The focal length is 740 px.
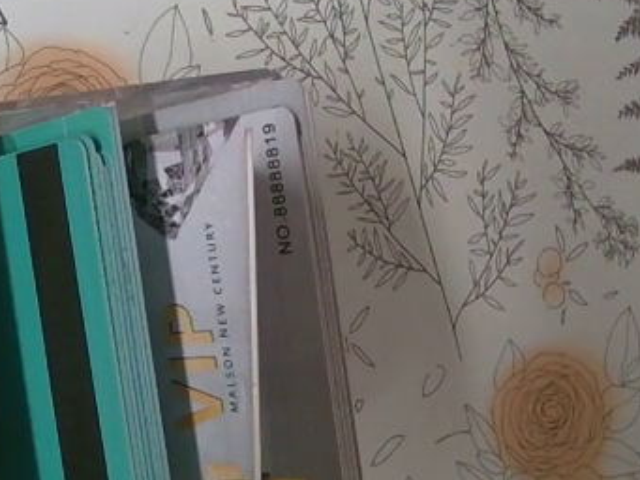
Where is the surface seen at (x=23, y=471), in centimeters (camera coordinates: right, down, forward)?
(-6.2, 4.8, 14.6)

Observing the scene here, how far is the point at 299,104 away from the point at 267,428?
0.062m

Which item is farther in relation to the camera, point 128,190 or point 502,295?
point 502,295

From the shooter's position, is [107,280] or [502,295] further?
[502,295]

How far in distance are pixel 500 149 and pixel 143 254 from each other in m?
0.130

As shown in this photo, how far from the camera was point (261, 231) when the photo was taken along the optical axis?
13.9cm

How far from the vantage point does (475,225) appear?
231 mm

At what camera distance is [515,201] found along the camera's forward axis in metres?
0.236

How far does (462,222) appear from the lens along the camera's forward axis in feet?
0.753

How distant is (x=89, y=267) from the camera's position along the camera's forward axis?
0.134 metres

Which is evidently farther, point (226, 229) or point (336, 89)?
point (336, 89)

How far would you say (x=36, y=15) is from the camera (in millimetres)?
186

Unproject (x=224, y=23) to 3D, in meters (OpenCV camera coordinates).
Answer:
(-0.027, -0.061, 0.204)

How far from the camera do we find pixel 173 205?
0.146m

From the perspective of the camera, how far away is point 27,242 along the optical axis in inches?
5.55

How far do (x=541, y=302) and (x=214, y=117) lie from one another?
0.139m

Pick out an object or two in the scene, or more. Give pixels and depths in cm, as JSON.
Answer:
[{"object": "box", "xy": [19, 111], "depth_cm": 13.9}, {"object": "white card", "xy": [205, 280], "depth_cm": 14.5}]

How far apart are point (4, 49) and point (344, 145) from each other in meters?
0.097
